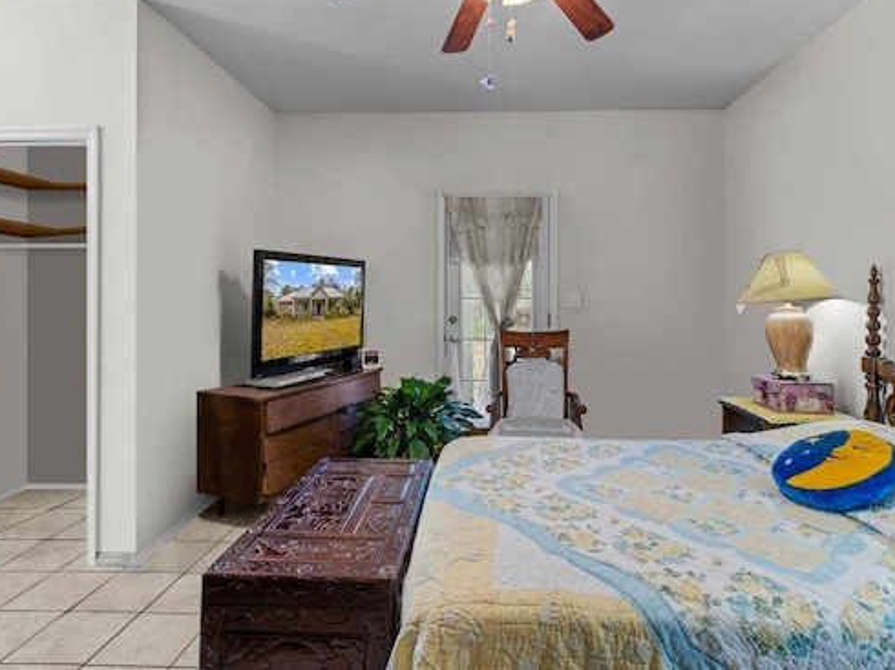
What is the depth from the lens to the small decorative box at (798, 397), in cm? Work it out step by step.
Edge pixels: (753, 390), (835, 400)
Physical span across the view ~ 38.6 cm
Span in pixels = sqrt((835 - 753)**2 + (400 - 390)**2) = 83 px
Focal length ~ 570 px
Depth = focal length * physical span / span in pixels = 570 * 38.6 / 83 = 265.1 cm
